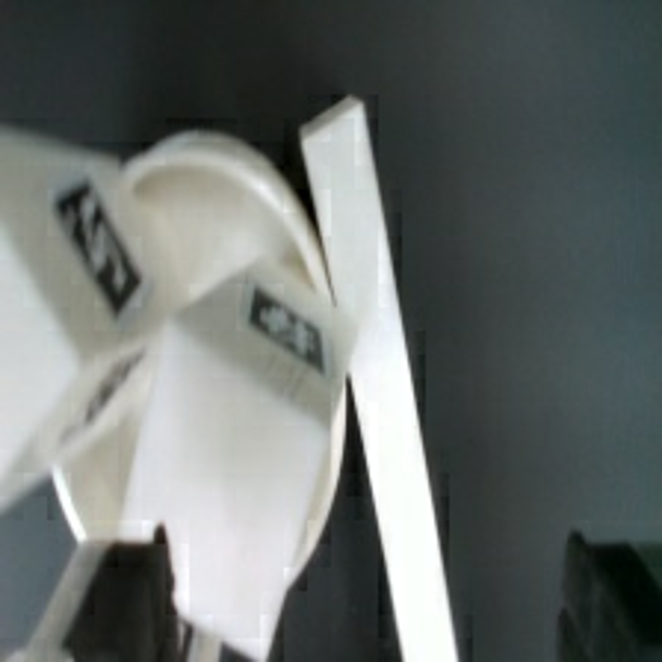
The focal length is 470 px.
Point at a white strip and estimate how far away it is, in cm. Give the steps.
Location: (335, 146)
Endpoints: (352, 388), (408, 378)
Size in pixels = sqrt((408 - 352)**2 + (388 - 378)**2) = 57 px
Real size ~ 1.9 cm
Depth = focal length * real size / size in pixels = 470 * 1.9 / 57 = 15.7 cm
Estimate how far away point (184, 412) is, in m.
0.094
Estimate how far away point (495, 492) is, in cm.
21.1
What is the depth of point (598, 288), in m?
0.199
